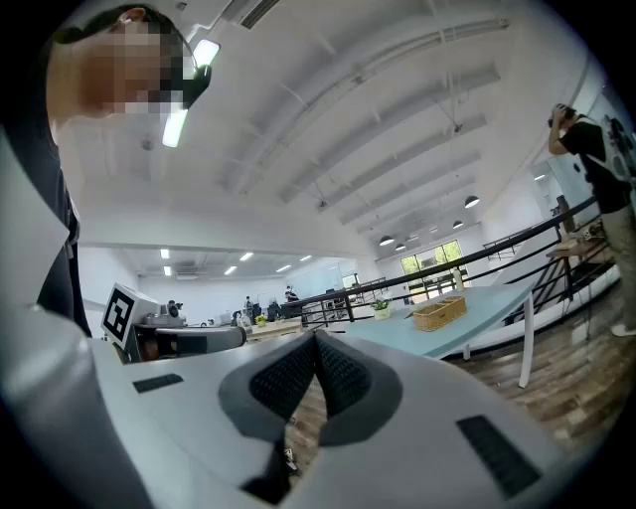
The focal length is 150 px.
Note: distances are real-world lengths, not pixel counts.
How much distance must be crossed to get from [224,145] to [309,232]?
2.922 metres

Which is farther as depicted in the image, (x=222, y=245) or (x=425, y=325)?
(x=222, y=245)

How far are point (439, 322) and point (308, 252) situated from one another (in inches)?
140.55

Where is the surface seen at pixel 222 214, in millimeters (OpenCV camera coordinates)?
(-1759, -790, 2443)

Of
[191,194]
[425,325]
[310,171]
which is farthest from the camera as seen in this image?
[310,171]

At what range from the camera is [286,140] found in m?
1.951

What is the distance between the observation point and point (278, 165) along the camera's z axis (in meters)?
2.746

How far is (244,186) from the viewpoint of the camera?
277.2 centimetres

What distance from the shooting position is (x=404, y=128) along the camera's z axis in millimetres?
2370

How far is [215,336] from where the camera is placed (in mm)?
137

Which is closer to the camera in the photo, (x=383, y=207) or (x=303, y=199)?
(x=303, y=199)

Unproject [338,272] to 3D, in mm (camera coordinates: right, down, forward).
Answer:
(816, 622, 5730)

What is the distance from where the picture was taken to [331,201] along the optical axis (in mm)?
4526

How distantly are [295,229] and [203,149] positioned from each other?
265.1 centimetres

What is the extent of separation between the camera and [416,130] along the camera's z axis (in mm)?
2406

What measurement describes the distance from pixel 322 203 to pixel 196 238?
8.192ft

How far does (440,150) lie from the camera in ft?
9.445

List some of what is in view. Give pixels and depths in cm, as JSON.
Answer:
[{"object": "tan box", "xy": [438, 315], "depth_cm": 59.4}]
